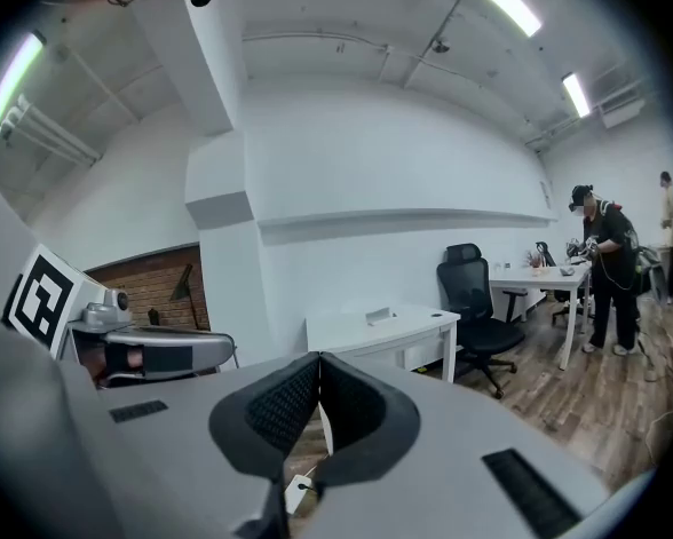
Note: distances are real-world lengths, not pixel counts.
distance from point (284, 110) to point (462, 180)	70.3 inches
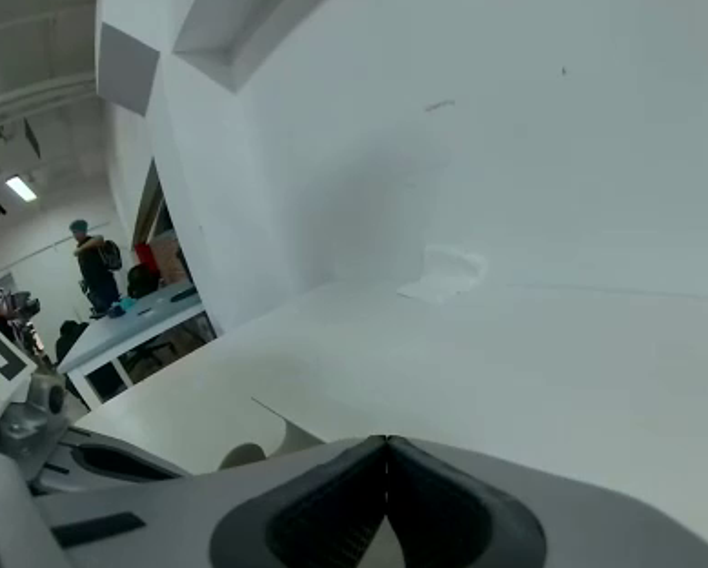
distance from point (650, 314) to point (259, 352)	20.5 inches
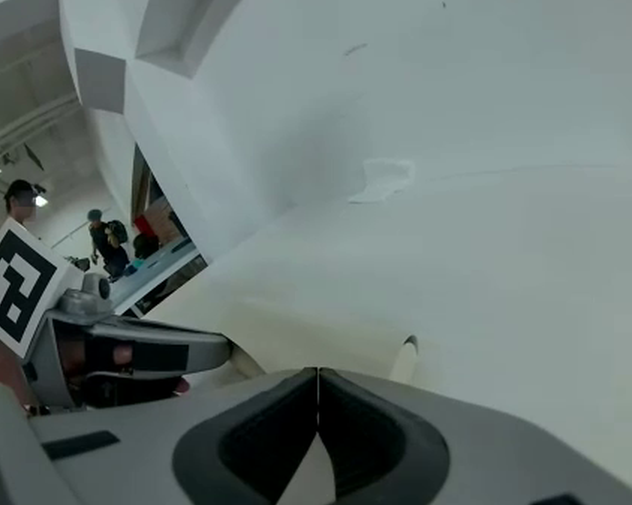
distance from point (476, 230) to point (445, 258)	2.3 inches
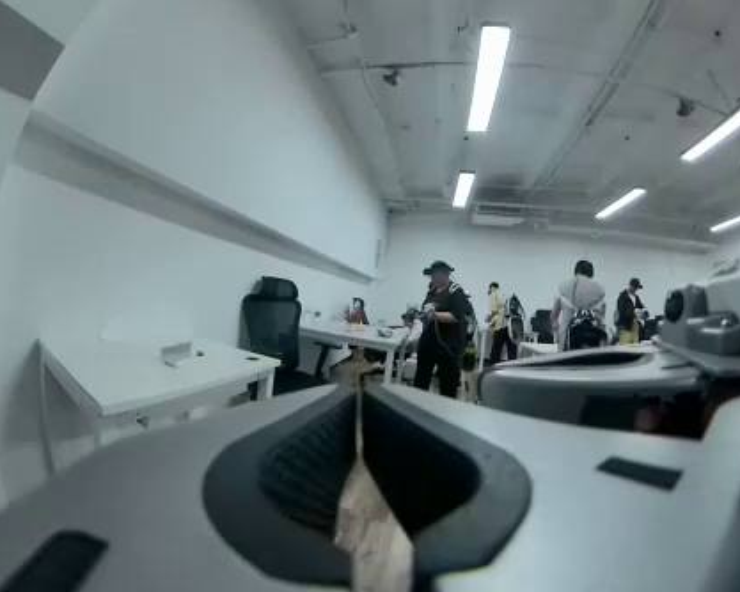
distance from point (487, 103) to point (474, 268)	138.7 inches
